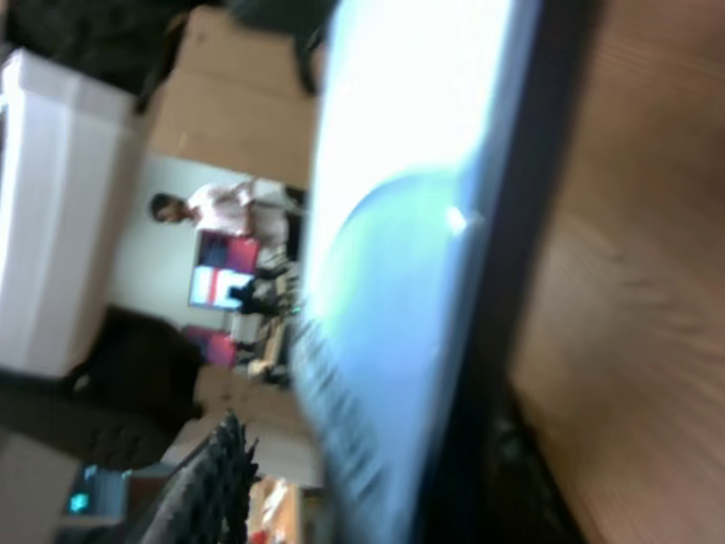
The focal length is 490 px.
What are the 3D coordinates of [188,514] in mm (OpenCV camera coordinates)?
(-22, 31, 62)

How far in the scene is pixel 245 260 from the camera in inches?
141.17

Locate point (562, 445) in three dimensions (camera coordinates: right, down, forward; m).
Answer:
(0.193, 0.167, 0.476)

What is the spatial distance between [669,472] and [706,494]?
2.9 cm

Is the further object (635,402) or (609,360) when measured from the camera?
(609,360)

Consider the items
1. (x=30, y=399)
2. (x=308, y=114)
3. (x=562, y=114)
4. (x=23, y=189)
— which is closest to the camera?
(x=562, y=114)

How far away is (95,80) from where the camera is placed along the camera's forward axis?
0.685 ft

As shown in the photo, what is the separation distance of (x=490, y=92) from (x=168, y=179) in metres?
4.494

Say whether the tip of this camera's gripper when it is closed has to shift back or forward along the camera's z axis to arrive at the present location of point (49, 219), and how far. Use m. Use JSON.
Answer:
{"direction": "forward", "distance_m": 0.143}

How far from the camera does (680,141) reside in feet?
1.349

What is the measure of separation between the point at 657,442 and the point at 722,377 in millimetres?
72

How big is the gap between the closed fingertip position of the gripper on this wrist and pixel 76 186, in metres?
0.207

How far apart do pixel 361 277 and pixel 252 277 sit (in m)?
3.613

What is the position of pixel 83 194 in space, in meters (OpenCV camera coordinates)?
(-0.136, -0.038, 0.235)

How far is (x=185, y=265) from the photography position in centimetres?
413.6

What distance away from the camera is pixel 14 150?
0.719 ft

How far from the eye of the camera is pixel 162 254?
414.1 cm

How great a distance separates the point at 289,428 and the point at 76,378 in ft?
0.495

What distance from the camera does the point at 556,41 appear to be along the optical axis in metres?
0.044

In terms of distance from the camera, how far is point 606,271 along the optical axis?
0.465 metres

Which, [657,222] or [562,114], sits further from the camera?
[657,222]

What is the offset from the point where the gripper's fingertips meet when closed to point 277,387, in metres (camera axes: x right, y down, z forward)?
(-0.067, 0.059, 0.301)

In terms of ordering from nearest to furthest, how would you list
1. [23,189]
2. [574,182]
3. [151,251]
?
[23,189] < [574,182] < [151,251]

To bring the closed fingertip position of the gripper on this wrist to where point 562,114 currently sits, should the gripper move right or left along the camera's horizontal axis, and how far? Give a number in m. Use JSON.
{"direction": "right", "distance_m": 0.021}

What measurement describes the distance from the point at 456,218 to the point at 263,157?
0.909 metres

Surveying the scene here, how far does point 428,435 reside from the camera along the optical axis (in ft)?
0.174

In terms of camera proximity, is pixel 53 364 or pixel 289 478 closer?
pixel 53 364
